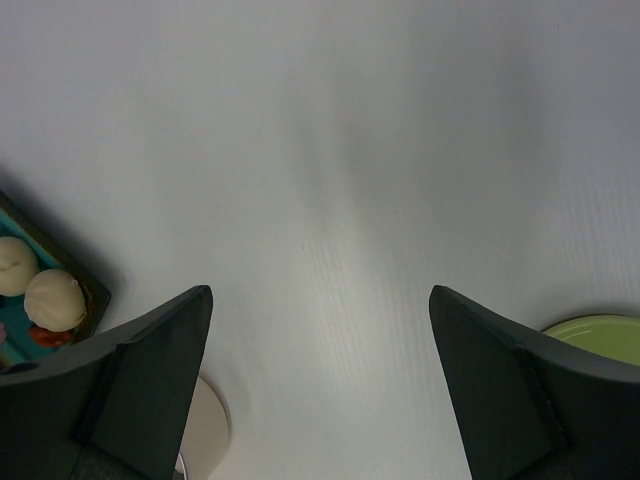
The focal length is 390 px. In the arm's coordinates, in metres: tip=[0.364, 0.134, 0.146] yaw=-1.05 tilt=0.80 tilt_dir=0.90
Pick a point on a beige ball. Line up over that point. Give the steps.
Beige ball: pixel (54, 299)
Going straight down, the gripper lands at: (390, 246)
Gap right in the image ≈ -0.287 m
Gap up in the image ≈ -0.053 m
Image right, in the arm's axes = (cos(yaw), sin(yaw)) = (cos(-1.05), sin(-1.05)) = (0.498, -0.867)
Image up, in the arm's axes = (-sin(yaw), cos(yaw)) = (0.867, 0.498)
Move = gap right · image right + gap up · image up = -0.287 · (0.498, -0.867) + (-0.053) · (0.867, 0.498) = (-0.189, 0.222) m
Goal = tip + move = (0.364, 0.134) + (-0.189, 0.222) = (0.175, 0.356) m
Distance to move = √((-0.189)² + 0.222²) = 0.292 m
Lined up before moving (within 0.02 m)? 0.292 ≥ 0.02, so no
